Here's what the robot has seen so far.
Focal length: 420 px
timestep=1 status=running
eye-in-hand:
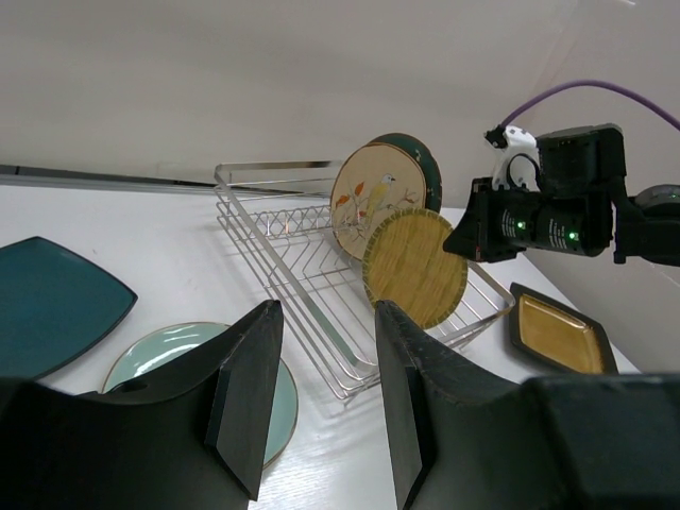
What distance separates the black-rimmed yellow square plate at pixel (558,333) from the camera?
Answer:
75.6 centimeters
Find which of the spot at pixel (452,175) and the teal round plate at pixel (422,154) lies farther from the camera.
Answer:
the spot at pixel (452,175)
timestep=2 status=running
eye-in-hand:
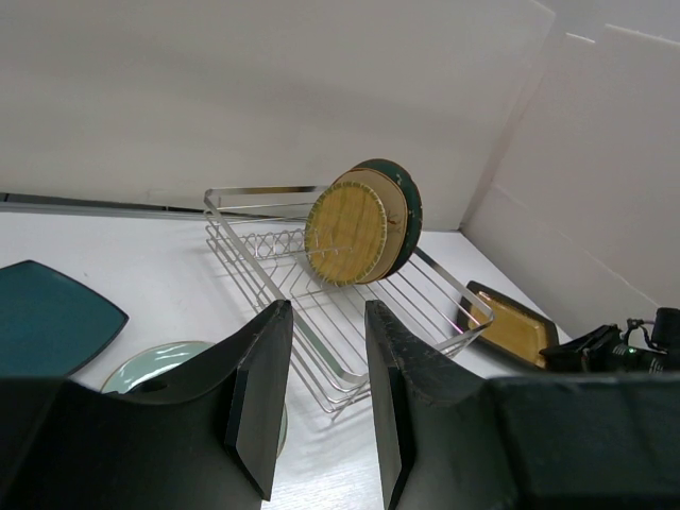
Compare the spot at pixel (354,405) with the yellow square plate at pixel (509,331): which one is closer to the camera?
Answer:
the spot at pixel (354,405)
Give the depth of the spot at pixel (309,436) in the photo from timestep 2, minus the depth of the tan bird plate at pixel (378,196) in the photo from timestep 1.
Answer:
-18.4 centimeters
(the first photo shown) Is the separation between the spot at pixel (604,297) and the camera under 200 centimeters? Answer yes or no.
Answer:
yes
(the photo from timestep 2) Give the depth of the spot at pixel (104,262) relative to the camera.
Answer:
60.2 centimeters
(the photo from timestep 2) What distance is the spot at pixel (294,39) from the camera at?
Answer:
69.0 centimeters
